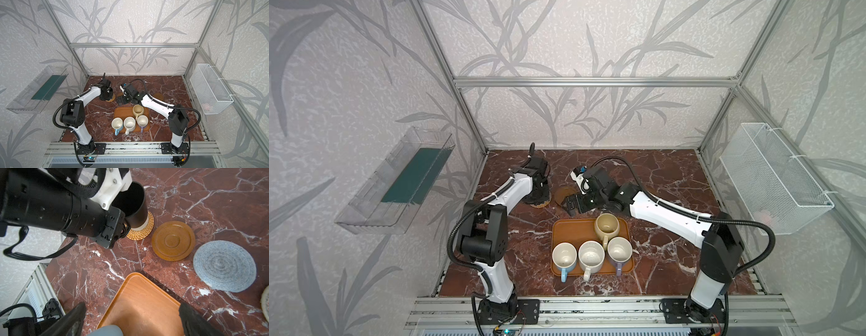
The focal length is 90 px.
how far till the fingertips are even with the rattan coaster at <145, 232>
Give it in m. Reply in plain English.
It's 0.232 m.
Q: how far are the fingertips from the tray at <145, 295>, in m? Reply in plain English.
About 0.177 m straight-line.
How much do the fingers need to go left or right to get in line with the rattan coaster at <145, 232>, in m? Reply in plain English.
0.049 m right to line up with the rattan coaster at <145, 232>.
